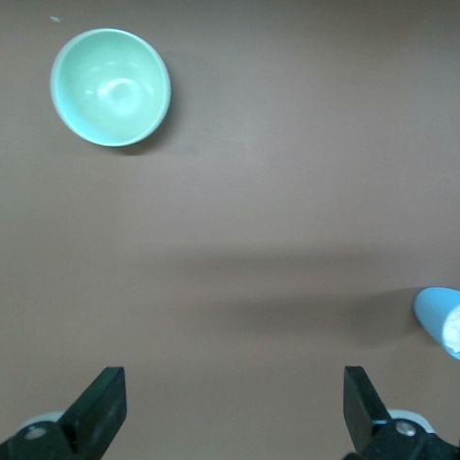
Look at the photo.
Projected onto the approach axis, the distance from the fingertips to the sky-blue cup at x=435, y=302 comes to 32 cm.
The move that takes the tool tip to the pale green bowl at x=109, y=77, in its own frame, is 18 cm to the left, 23 cm up and 33 cm forward.
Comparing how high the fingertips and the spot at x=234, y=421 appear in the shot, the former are higher.
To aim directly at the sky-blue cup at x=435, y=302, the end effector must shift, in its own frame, down.
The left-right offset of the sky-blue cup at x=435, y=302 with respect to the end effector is 24 cm to the right.
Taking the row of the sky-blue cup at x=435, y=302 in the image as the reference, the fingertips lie below it.
